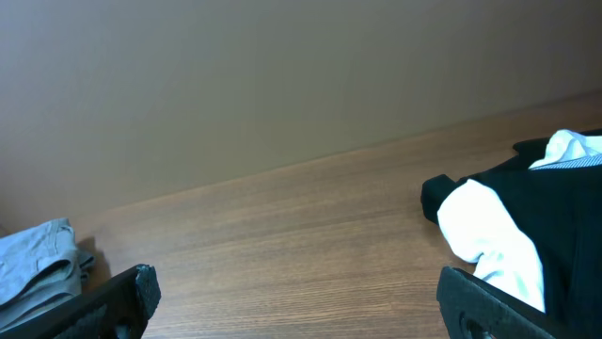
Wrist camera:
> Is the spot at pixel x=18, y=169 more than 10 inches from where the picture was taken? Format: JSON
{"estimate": true}
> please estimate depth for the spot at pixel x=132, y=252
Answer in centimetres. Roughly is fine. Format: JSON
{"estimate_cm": 54}
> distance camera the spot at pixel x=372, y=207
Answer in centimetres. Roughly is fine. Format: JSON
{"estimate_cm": 43}
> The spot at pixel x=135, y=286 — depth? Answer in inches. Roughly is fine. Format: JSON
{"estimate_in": 3}
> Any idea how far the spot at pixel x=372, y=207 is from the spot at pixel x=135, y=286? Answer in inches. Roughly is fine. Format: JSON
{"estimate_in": 15}
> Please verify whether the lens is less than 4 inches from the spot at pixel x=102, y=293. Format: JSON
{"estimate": true}
